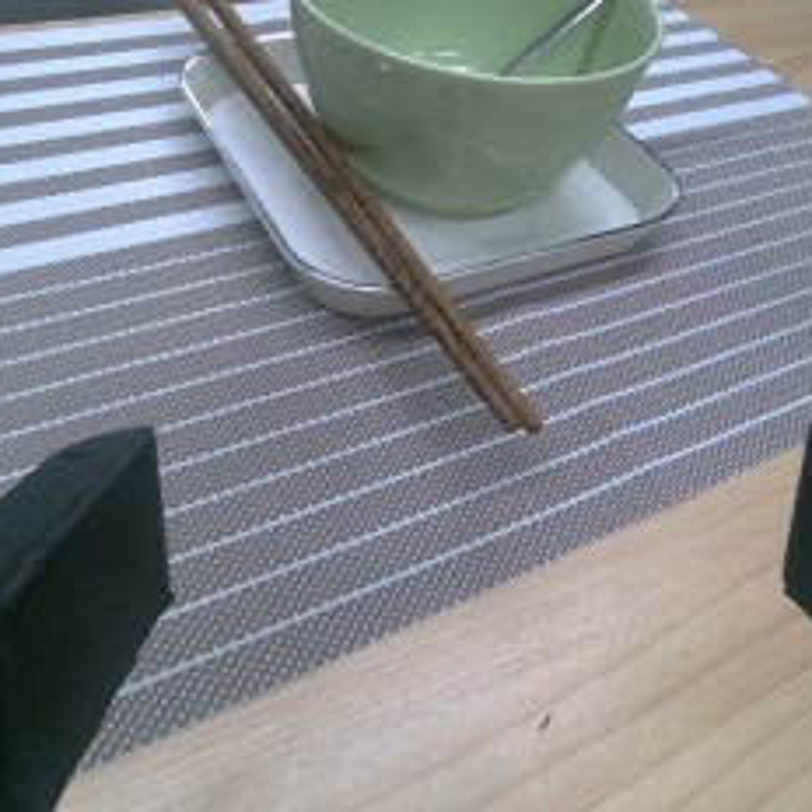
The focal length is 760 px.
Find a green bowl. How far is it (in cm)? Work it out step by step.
Location: (460, 134)
Endpoints: (316, 108), (621, 108)
Apparent size = 621 - 316 = 305 px
Physical size: about 9.5 cm
Depth = focal length * physical size / apparent size = 760 * 9.5 / 305 = 23.7 cm
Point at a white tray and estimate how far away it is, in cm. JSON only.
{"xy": [635, 187], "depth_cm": 28.7}
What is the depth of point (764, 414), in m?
0.233
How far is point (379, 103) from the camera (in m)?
0.221
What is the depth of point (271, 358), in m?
0.222
